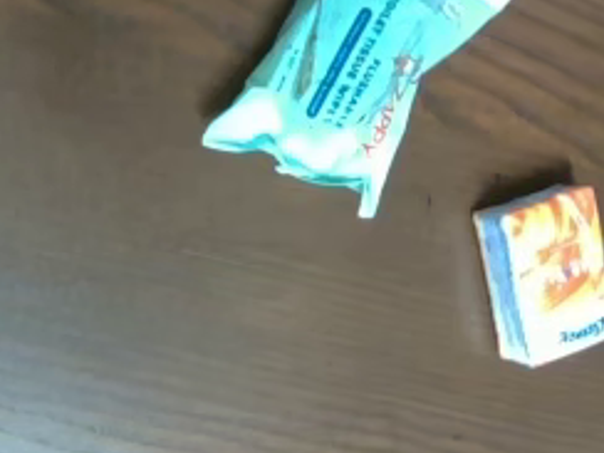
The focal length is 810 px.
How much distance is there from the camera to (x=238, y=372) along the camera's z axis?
0.35 metres

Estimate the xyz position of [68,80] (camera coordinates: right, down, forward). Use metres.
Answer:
(-0.095, -0.059, 0.320)

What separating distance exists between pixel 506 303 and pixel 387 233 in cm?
6.4

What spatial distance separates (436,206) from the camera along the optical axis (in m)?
0.38

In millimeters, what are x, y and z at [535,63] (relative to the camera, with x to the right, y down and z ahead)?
(114, -80, 399)

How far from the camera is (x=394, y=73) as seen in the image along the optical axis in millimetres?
321

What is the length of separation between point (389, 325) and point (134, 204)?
0.430 ft

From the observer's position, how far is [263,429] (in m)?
0.36

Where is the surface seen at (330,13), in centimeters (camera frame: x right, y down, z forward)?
(1.1, -8.4, 31.8)

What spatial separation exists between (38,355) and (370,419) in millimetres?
153

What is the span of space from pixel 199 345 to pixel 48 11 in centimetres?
15.1

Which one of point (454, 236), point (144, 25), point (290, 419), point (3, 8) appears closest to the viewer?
point (3, 8)

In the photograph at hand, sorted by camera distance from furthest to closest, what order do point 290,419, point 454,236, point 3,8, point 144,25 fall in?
1. point 454,236
2. point 290,419
3. point 144,25
4. point 3,8

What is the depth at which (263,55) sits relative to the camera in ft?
1.14

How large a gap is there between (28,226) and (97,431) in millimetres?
90

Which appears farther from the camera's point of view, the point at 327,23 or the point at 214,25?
the point at 214,25

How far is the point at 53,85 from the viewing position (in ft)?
1.04

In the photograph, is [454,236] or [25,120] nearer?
[25,120]

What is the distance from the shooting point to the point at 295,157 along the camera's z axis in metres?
0.32

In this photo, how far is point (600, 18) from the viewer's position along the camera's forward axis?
41.1 centimetres

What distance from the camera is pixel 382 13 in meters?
0.32

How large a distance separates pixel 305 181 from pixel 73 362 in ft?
0.41

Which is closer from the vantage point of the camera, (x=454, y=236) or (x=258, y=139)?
(x=258, y=139)
